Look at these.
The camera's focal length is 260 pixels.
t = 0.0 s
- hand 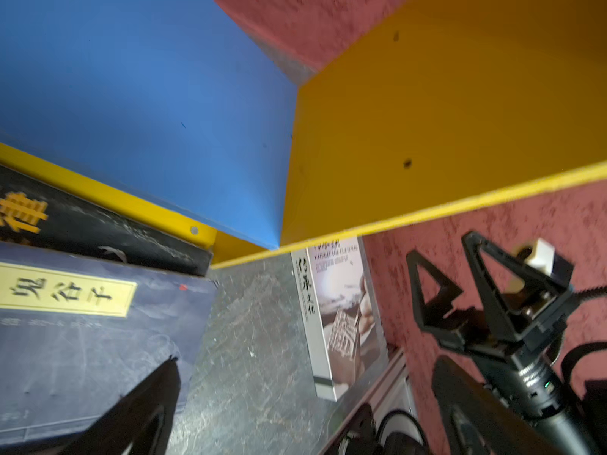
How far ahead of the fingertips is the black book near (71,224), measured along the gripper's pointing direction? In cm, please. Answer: About 14.2 centimeters.
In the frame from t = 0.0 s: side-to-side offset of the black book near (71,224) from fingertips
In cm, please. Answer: About 20.3 centimeters left, I think.
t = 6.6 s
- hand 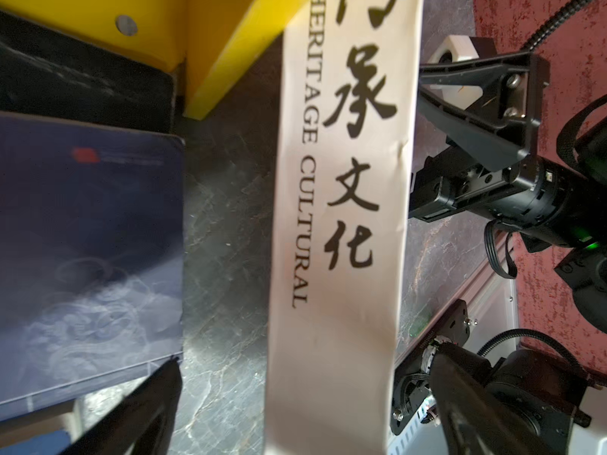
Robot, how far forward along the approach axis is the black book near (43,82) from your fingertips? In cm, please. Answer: I'd say 6.7 centimeters.
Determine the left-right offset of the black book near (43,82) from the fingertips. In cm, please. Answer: Approximately 11.4 centimeters left.
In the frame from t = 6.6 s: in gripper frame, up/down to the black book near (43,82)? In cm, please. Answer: 9.0 centimeters up in the tool frame.
